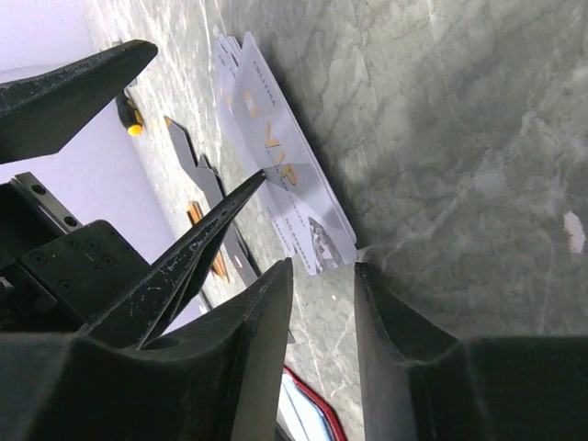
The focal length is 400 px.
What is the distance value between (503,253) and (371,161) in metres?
0.048

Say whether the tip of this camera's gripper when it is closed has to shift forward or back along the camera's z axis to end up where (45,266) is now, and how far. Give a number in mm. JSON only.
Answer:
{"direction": "forward", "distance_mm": 22}

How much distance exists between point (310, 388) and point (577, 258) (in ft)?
0.870

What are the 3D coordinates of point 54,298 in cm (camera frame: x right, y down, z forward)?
(-9.4, 3.1, 16.8)

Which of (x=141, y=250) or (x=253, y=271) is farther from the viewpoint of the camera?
(x=141, y=250)

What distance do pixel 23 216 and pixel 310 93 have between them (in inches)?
5.79

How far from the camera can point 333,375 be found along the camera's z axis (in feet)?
0.789

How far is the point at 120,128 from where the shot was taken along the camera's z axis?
86.7 centimetres

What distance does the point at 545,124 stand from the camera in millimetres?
66

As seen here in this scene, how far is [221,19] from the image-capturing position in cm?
17.9

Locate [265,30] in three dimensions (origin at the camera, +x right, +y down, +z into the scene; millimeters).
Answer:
(-10, -69, 146)

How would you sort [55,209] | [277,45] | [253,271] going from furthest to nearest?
[253,271]
[55,209]
[277,45]

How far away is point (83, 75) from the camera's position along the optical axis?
0.521 ft

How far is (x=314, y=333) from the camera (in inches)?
9.44

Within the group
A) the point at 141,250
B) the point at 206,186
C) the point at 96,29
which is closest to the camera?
the point at 206,186

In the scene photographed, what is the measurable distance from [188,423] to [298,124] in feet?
0.381

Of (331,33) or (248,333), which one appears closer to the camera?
(248,333)

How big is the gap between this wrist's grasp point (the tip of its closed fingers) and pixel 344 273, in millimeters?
21

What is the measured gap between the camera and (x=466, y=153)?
84 millimetres

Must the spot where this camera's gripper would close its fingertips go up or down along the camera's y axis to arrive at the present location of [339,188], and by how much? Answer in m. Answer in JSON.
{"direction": "up", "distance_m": 0.029}

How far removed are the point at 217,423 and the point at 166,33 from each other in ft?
0.884

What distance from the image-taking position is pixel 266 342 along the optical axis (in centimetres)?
9.4

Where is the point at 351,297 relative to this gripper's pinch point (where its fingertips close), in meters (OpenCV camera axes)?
(0.014, 0.015, 0.021)

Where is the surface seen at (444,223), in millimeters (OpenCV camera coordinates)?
(39, 1, 99)

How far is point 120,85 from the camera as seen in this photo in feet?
0.598

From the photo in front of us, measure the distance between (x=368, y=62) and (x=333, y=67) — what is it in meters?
0.018

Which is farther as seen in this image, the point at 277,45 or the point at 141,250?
the point at 141,250
